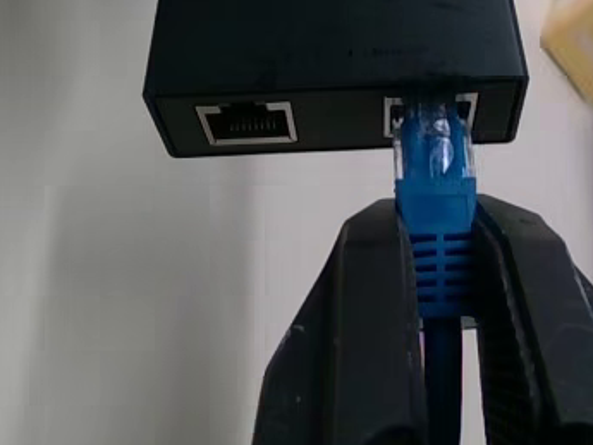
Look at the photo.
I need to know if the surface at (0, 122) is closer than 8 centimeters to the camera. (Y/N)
N
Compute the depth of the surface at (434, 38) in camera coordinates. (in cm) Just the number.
10.5
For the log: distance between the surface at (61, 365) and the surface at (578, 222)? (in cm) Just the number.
28.8
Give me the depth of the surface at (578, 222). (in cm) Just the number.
36.2
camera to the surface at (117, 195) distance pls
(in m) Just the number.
0.194
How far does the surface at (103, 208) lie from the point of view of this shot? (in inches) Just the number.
7.5
